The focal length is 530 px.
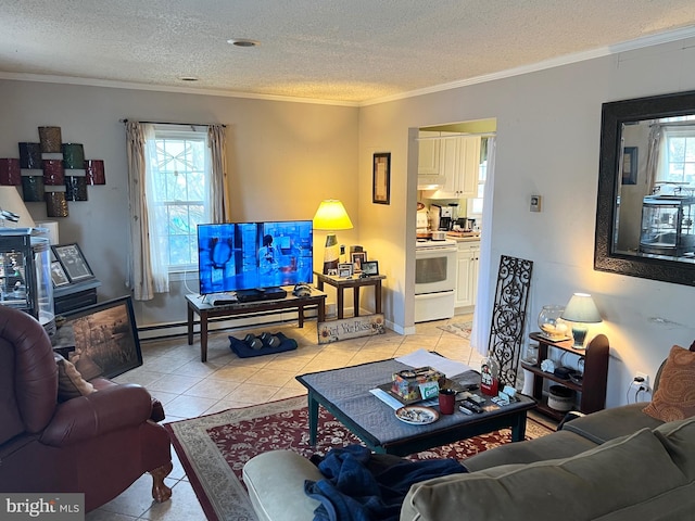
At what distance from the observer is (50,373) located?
214 cm

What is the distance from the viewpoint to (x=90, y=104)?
4711mm

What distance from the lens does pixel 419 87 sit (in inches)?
194

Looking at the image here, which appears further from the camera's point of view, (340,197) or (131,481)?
(340,197)

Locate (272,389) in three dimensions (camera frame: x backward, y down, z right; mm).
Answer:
(-4105, 997, -585)

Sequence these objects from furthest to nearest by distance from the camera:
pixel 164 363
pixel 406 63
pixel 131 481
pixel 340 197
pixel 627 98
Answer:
pixel 340 197 → pixel 164 363 → pixel 406 63 → pixel 627 98 → pixel 131 481

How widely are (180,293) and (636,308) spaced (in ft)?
13.2

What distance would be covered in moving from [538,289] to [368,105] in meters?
2.94

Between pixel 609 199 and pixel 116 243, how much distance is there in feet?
13.6

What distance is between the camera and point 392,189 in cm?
555

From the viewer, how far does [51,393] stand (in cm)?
217

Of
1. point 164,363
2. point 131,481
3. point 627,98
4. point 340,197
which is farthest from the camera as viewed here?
point 340,197

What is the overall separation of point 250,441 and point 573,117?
300 centimetres

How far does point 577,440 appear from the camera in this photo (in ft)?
7.77

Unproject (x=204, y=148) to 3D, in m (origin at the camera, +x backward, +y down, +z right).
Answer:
(-5.21, -1.11, -1.40)

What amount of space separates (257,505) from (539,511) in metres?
0.85

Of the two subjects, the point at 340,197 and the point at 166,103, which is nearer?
the point at 166,103

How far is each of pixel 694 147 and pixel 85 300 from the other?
450cm

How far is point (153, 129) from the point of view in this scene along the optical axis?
4926 millimetres

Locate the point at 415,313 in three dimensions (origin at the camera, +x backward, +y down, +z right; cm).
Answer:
(-581, 58, 74)

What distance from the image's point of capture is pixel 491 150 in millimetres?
4426

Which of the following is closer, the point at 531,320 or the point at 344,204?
the point at 531,320

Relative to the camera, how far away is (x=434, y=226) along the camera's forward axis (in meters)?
6.38
